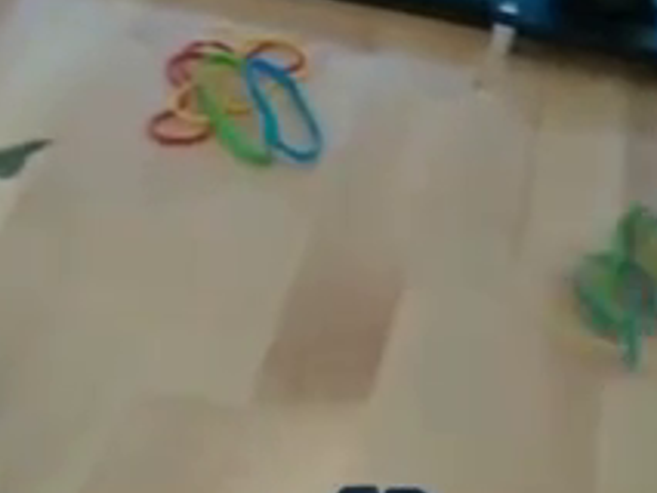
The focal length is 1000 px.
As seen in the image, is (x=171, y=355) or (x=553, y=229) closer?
(x=171, y=355)

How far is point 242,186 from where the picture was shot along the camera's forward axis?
19.73 inches

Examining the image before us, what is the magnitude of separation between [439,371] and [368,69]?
0.715 ft

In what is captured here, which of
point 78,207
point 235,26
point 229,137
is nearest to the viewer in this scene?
point 78,207

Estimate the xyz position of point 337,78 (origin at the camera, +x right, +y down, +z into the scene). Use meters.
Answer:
(0.004, -0.092, 0.573)

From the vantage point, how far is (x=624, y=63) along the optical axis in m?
0.609

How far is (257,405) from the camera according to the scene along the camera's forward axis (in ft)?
1.328

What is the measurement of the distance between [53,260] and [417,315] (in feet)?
0.547

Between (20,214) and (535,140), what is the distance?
0.271 metres

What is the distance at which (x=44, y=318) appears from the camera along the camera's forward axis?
0.426 meters

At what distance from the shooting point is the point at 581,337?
44.9 centimetres

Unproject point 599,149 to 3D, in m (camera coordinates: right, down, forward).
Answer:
(0.142, -0.050, 0.549)

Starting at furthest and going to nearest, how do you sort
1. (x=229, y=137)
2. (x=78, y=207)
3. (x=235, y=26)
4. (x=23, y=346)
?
(x=235, y=26), (x=229, y=137), (x=78, y=207), (x=23, y=346)

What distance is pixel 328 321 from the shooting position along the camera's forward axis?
1.449 ft

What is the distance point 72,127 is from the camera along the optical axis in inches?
20.49

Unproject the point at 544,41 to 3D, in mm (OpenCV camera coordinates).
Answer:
(126, -119, 617)

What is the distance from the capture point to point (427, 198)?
1.662 ft

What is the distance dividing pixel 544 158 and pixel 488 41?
0.349 ft

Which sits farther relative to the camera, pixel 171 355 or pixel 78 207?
pixel 78 207

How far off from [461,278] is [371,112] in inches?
4.98

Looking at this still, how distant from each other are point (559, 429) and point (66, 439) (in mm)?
200

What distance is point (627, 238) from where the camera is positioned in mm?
499
